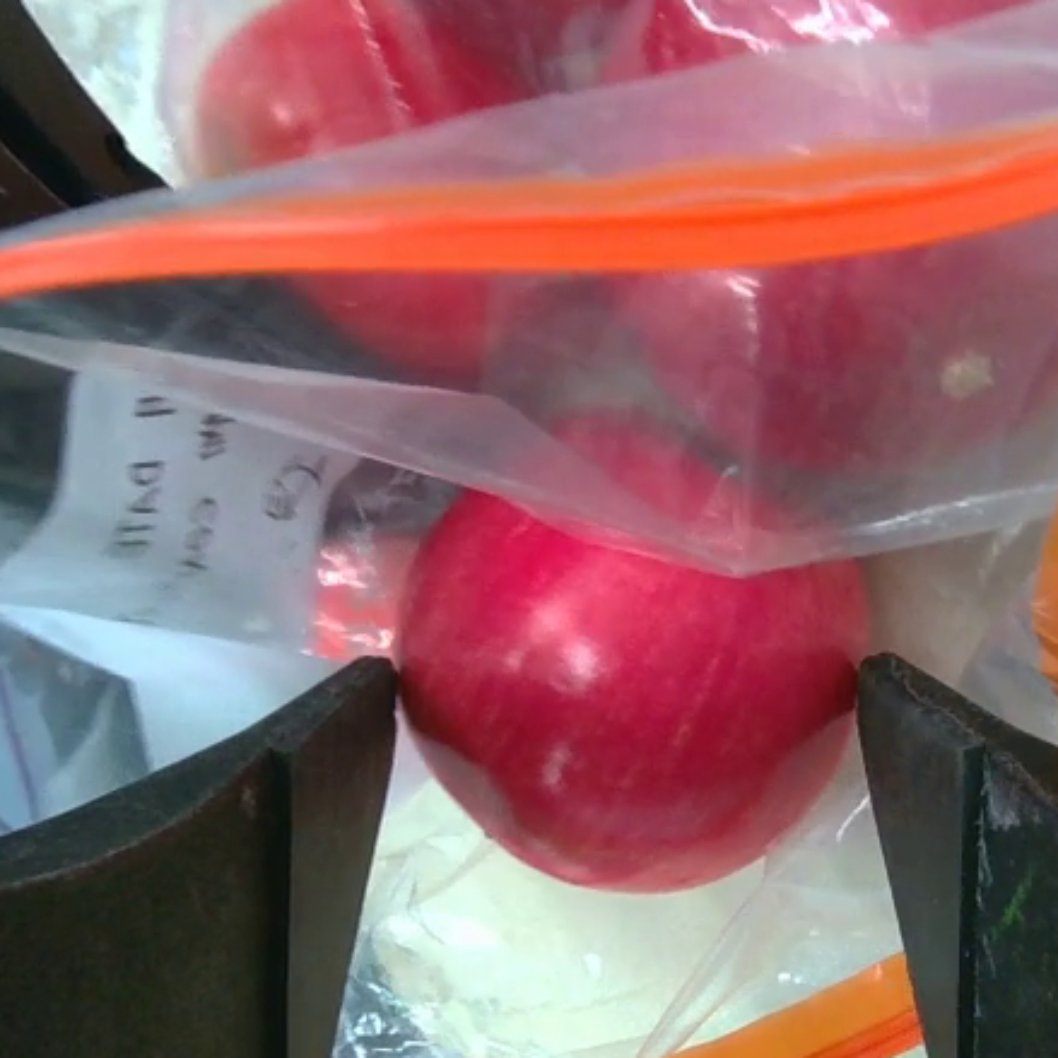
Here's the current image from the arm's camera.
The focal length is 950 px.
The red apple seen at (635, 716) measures 6.9 cm across.
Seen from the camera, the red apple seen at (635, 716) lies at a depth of 13.0 cm.
